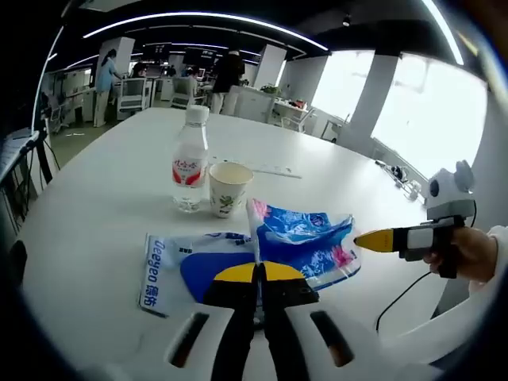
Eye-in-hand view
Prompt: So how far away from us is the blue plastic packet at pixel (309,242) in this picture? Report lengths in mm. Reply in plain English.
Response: The camera sees the blue plastic packet at pixel (309,242) at a depth of 158 mm.

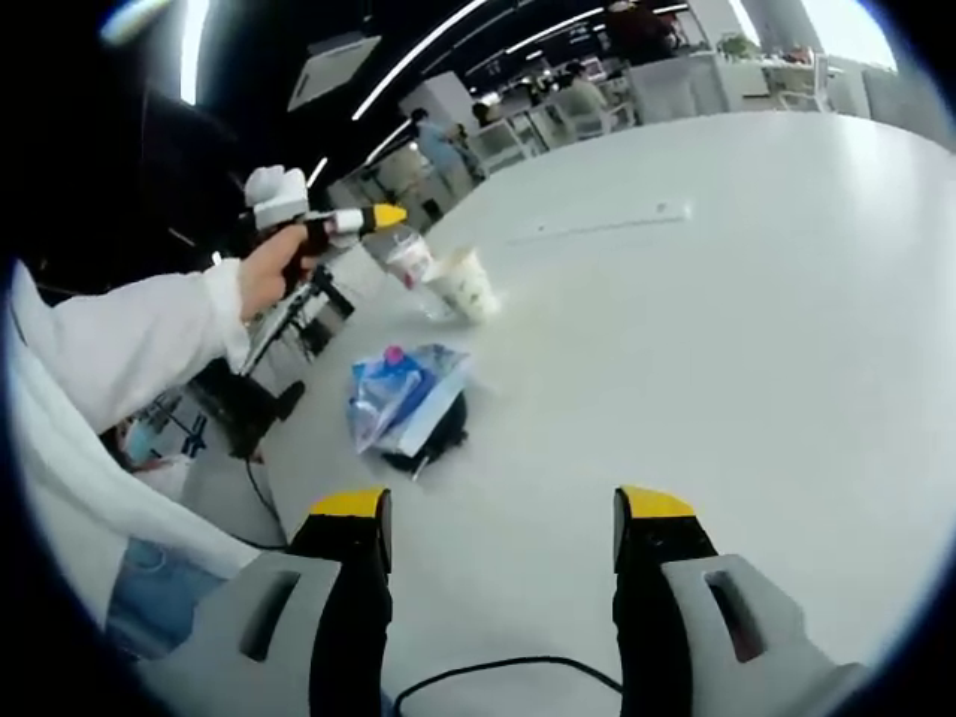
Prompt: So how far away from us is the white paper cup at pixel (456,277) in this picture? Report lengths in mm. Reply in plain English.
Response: The camera sees the white paper cup at pixel (456,277) at a depth of 341 mm.

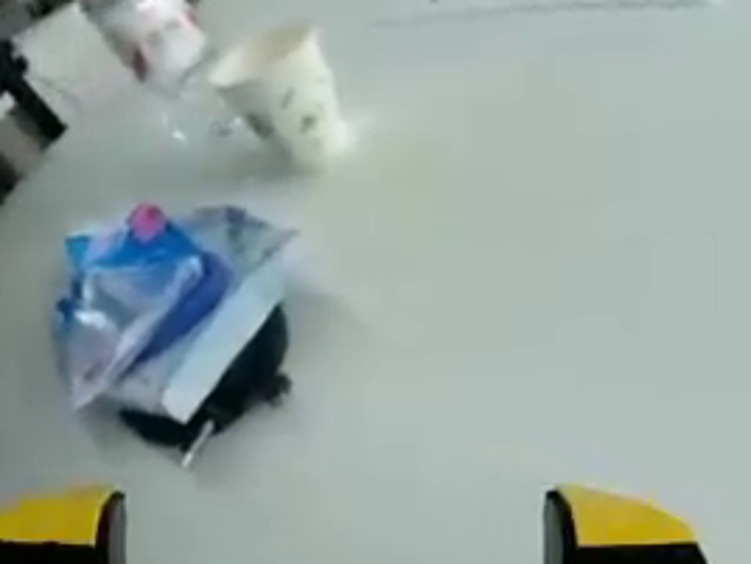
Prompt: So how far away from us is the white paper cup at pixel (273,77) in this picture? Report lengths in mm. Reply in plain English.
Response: The camera sees the white paper cup at pixel (273,77) at a depth of 334 mm.

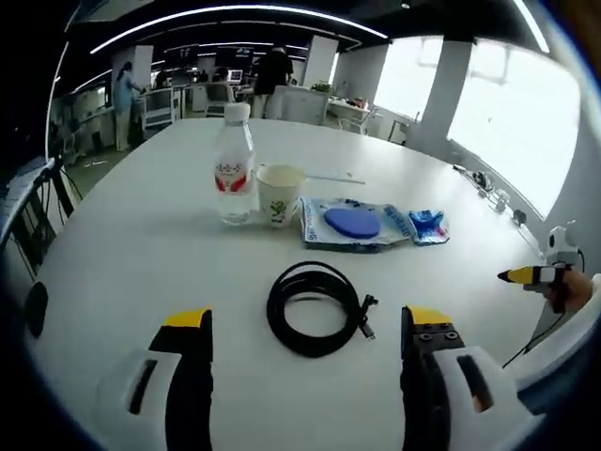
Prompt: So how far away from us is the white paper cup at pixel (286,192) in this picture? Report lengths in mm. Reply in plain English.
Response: The camera sees the white paper cup at pixel (286,192) at a depth of 259 mm.

